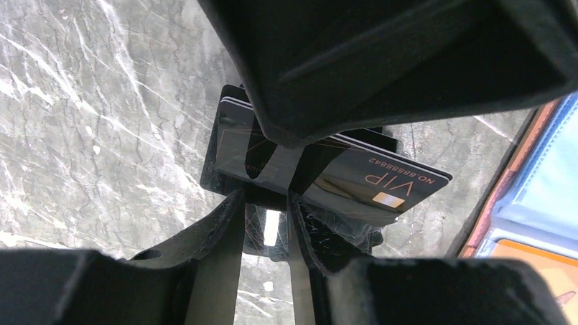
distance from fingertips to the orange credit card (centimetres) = 15.0
